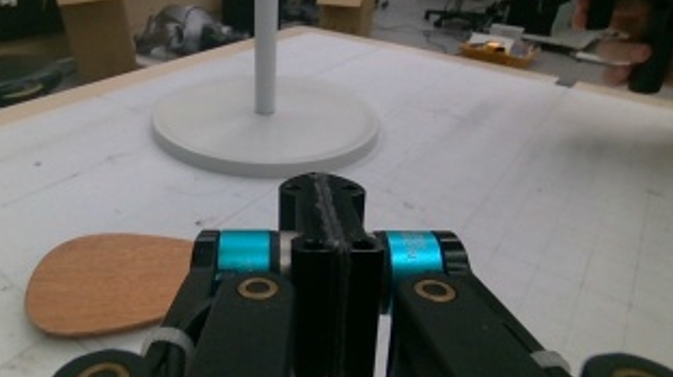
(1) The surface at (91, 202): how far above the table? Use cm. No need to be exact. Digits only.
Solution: 0
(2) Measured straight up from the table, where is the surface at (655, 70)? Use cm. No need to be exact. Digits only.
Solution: 8
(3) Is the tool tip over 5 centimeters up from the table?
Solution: Yes
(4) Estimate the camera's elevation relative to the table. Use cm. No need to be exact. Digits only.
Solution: 18
